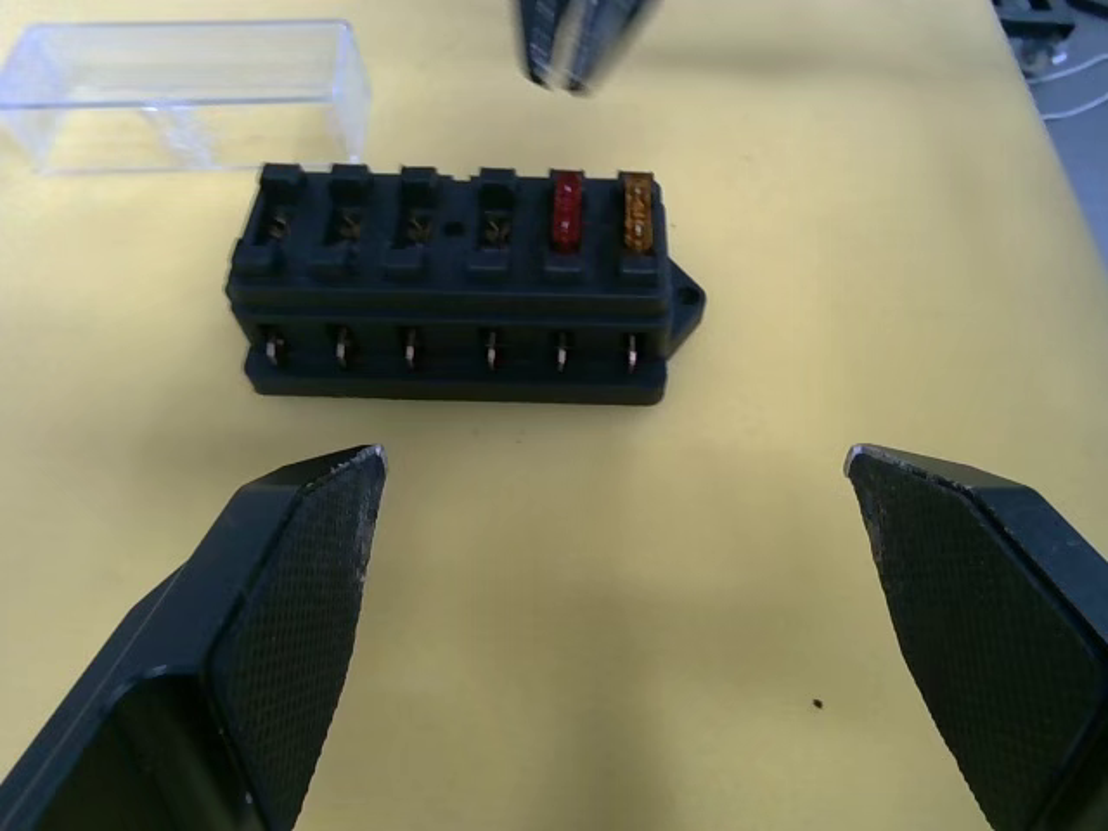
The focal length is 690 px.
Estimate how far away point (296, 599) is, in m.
0.07
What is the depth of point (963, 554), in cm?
7.3
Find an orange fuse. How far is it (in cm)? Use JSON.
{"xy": [636, 212], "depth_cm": 13.8}
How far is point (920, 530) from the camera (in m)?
0.08
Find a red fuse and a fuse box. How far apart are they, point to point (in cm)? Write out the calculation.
Red fuse: at (566, 212), depth ≈ 13.9 cm
Fuse box: at (459, 286), depth ≈ 13.5 cm
Difference across the image ≈ 2.7 cm
Depth difference = 13.9 − 13.5 = 0.4 cm
Straight-line distance = √(difference across the image² + depth difference²) = √(2.7² + 0.4²) = 2.7 cm
